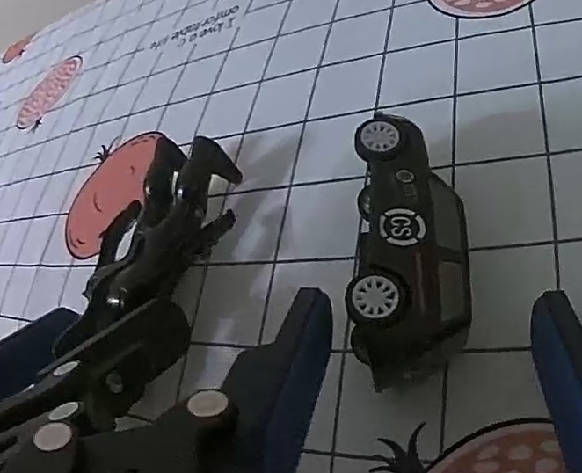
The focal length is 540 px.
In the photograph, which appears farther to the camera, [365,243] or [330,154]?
[330,154]

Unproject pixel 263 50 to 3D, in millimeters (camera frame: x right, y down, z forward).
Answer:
(-15, -85, 242)

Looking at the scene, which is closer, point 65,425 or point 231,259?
point 65,425

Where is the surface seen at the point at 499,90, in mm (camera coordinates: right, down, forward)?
(67, -47, 162)

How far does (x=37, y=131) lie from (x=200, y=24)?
0.14 m

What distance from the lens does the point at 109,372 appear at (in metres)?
0.14

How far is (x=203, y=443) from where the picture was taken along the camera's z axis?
0.247 feet

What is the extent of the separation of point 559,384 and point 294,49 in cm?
18.7

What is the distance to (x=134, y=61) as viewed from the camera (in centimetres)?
31.1

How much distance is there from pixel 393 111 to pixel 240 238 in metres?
0.07

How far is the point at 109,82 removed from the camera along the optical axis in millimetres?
313

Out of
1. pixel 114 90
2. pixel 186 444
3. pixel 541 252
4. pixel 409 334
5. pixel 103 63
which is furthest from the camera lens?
pixel 103 63

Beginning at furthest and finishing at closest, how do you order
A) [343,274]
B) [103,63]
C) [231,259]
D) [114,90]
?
[103,63], [114,90], [231,259], [343,274]

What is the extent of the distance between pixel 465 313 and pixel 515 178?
0.180ft

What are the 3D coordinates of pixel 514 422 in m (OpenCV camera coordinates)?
(0.050, 0.045, 0.115)

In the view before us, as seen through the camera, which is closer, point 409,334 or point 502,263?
point 409,334

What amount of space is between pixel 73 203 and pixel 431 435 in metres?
0.21

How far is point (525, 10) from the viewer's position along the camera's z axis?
0.17 m

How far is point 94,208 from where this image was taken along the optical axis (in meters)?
0.25

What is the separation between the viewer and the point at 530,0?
0.572 feet

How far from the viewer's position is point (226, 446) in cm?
7.6

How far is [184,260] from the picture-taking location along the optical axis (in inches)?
7.19
